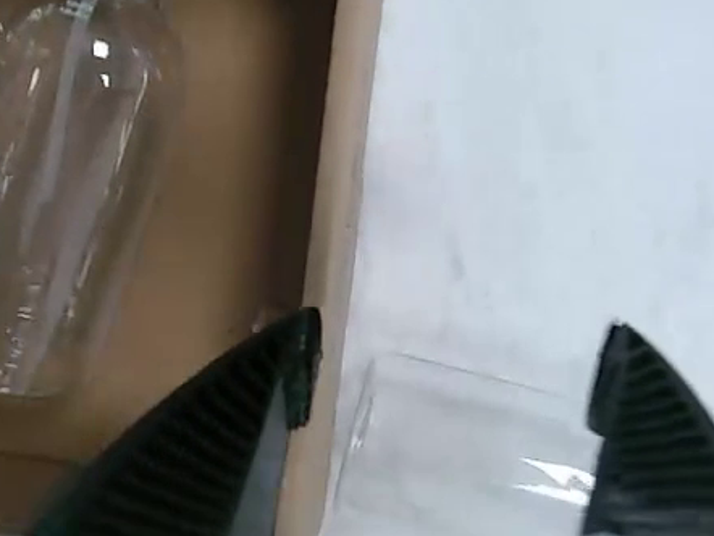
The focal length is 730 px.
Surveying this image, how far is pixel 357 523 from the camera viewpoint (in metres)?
0.21

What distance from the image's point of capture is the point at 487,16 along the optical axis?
0.20m

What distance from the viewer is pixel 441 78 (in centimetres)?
19.7

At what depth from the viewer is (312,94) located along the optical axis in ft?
0.67

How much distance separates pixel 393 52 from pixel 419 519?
12.9 centimetres

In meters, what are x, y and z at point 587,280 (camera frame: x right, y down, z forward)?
(0.061, 0.003, 0.196)

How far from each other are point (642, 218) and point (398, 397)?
3.18 inches

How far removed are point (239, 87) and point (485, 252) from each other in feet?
0.27

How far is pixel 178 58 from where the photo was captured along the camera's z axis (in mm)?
201

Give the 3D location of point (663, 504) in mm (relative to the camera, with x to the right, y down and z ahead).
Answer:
(36, 28, 89)

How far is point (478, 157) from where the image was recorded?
0.20 m

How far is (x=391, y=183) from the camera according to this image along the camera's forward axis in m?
0.20

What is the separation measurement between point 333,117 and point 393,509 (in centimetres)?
11.4

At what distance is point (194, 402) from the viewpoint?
4.21 inches

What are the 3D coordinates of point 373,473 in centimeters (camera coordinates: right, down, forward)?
(0.5, 5.7, 20.7)

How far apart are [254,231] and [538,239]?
0.08 m

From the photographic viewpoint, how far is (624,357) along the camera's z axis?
0.12 m

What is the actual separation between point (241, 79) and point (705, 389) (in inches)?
5.91
